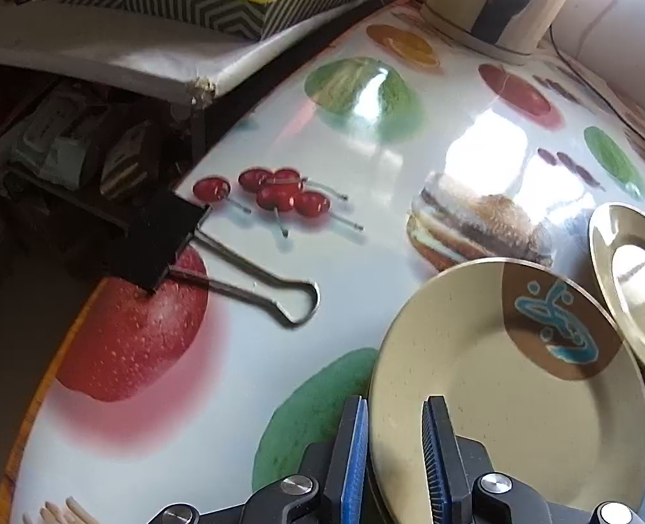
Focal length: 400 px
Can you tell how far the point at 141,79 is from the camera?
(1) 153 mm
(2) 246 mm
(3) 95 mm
(2)
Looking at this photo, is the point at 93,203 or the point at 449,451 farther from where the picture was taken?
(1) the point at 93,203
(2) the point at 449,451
(1)
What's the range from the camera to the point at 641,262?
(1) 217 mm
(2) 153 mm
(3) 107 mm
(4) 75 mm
(1)
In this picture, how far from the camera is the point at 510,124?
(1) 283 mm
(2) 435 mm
(1)
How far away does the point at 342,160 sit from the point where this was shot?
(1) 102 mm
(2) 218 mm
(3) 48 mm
(2)
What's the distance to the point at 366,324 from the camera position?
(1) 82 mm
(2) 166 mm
(2)
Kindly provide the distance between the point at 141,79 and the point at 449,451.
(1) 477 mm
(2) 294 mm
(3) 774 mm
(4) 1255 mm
(2)
